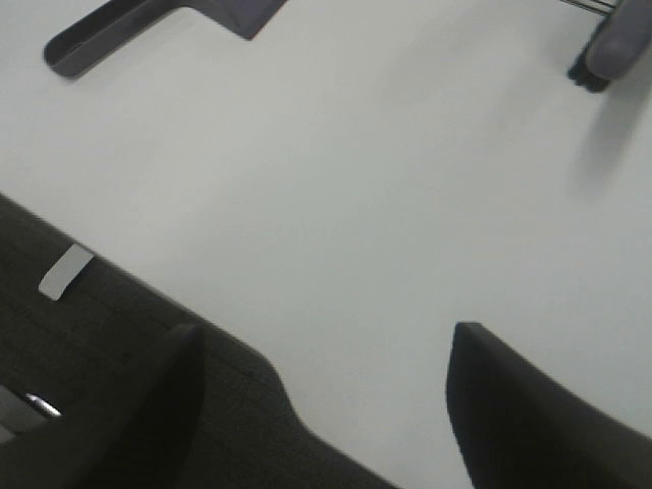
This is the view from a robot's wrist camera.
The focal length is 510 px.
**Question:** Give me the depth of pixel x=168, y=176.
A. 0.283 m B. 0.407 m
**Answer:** B

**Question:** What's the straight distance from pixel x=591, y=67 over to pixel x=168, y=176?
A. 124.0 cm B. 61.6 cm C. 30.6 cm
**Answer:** C

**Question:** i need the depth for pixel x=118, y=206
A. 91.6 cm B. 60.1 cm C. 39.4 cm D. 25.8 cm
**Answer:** C

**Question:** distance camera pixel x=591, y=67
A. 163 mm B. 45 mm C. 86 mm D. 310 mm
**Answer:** D

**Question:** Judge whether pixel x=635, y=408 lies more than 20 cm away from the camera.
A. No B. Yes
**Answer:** B

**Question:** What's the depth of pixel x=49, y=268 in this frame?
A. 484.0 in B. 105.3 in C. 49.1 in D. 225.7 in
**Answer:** C

